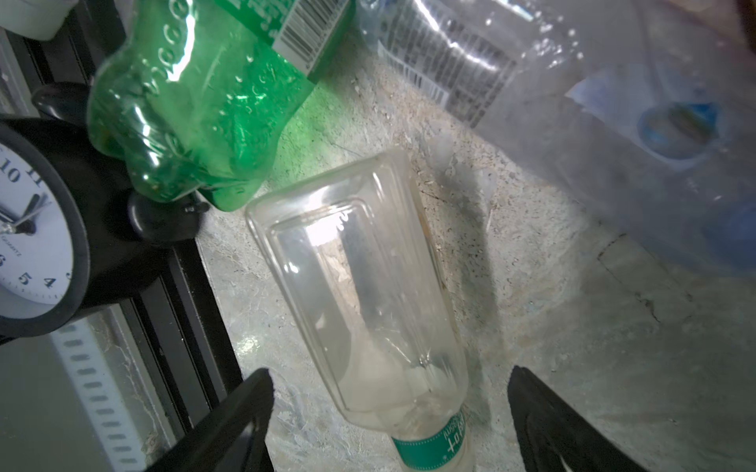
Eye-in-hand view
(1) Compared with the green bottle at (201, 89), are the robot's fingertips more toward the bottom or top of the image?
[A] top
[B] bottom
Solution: [B]
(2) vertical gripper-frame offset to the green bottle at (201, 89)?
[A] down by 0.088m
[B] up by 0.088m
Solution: [B]
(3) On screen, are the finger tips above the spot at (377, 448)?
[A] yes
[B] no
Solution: [A]
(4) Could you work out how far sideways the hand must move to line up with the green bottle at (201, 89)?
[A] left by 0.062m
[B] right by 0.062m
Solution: [A]
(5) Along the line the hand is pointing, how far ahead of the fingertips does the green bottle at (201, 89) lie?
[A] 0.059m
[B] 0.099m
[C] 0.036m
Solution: [C]
